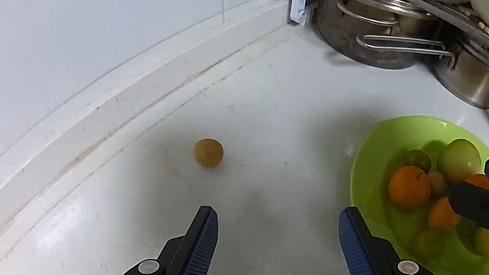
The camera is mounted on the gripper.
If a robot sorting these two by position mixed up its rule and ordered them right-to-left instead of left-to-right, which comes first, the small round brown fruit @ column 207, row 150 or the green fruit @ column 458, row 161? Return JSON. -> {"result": "the green fruit"}
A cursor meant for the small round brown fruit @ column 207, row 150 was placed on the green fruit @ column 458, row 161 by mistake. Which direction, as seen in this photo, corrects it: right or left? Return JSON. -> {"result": "left"}
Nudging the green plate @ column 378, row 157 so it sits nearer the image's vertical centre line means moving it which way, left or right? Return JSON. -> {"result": "left"}
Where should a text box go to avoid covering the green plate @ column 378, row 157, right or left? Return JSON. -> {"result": "left"}
